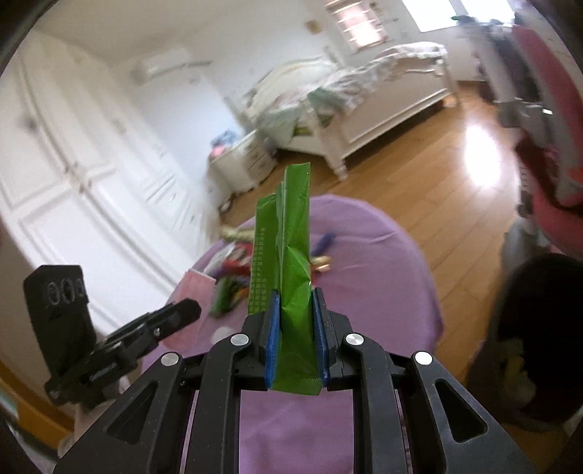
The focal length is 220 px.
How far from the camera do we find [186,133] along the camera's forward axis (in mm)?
2417

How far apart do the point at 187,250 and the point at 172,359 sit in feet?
4.230

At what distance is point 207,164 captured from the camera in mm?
2660

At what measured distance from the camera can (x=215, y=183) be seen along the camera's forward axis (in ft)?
9.061

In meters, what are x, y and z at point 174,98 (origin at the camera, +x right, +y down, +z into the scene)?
(-1.565, -1.929, 2.239)

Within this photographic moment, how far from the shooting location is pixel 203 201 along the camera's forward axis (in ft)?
7.481

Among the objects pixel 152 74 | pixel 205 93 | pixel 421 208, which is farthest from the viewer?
pixel 205 93

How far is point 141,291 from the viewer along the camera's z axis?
0.671 meters

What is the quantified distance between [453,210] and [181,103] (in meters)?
3.197

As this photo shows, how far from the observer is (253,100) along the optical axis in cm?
296.9

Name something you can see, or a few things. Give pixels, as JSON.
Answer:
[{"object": "green wrapper", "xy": [292, 255]}]

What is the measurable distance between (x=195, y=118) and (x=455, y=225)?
310.2 cm

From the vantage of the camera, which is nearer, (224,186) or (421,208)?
(421,208)

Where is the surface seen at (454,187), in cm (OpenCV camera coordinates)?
(93.4, -32.6, 102.9)

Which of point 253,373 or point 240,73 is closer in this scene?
point 253,373

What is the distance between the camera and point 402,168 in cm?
141.4

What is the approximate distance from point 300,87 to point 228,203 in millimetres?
2115

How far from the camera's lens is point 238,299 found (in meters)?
0.387
